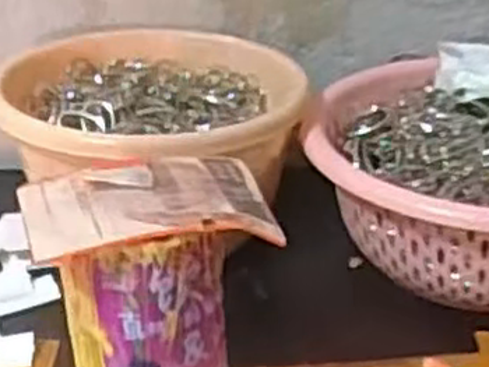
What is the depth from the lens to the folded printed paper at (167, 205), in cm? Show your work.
Opposite edges: (23, 222), (267, 204)
Actual span across the line of sight ≈ 9.8 cm
Span in the image = √((267 - 23)² + (222 - 204)²) = 245 px
Focal length ≈ 960 px
Depth = focal length · actual span / span in the image = 960 · 9.8 / 245 = 38.4 cm
